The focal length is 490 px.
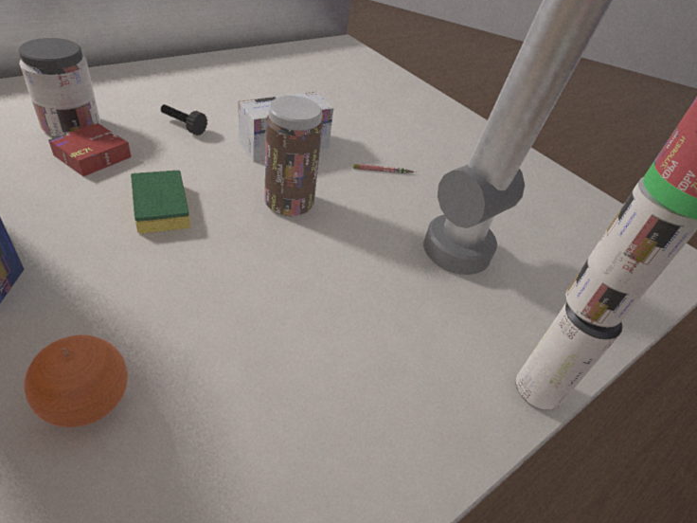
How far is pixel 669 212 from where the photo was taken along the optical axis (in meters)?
0.35

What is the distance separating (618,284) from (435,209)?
0.39 metres

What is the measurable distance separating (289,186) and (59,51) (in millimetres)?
394

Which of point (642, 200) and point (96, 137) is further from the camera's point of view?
point (96, 137)

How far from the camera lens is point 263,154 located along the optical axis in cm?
79.5

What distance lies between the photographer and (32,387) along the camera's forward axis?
40.1cm

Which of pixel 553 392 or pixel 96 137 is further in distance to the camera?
pixel 96 137

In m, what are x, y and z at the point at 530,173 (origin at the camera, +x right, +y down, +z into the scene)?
(0.332, -0.160, 0.891)

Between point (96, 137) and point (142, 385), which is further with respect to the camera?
point (96, 137)

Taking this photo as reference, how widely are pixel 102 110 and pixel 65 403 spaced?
2.013ft

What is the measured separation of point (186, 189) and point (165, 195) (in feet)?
0.20

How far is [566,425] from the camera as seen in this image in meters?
1.27

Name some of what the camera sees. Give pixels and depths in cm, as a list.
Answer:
- jar (292,154): 63.1 cm
- bolt (192,120): 80.1 cm
- can (628,259): 38.8 cm
- box (90,149): 71.2 cm

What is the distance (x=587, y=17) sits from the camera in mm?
444

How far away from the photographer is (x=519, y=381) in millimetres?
534

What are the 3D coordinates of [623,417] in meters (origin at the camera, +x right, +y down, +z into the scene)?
(0.747, 0.423, 1.316)

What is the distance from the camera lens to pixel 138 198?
64.7 cm

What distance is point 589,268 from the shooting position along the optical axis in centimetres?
42.4
